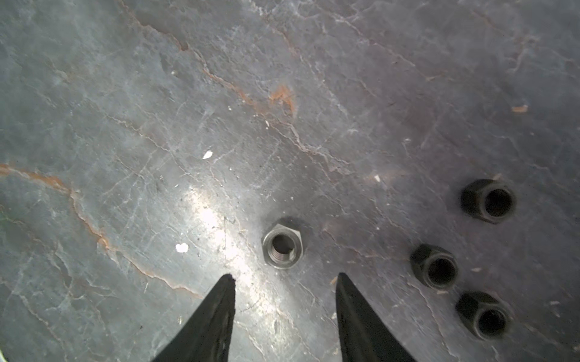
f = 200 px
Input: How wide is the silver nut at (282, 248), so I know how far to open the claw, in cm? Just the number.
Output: 2.4
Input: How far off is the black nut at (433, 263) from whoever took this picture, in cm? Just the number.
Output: 12.0
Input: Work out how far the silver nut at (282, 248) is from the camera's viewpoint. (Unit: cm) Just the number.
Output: 12.7
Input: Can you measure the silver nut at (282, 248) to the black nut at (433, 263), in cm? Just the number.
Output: 9.0
